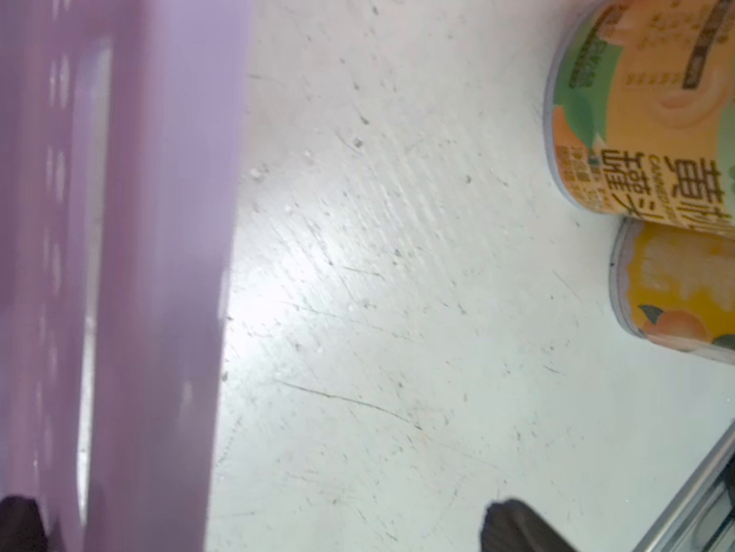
- 3D dist the spot at pixel (535, 349) to the spot at pixel (526, 183): 59 millimetres
- estimated depth of the spot at pixel (411, 551): 213 millimetres
- nearer of the spot at pixel (535, 349) and the spot at pixel (307, 358): the spot at pixel (307, 358)
- measured depth of the spot at pixel (526, 183): 204 millimetres
- d(the spot at pixel (653, 248), the spot at pixel (424, 1)): 125 millimetres
- depth margin the spot at pixel (593, 154) over the spot at pixel (424, 1): 29 millimetres
- estimated depth of the spot at pixel (653, 248): 227 millimetres
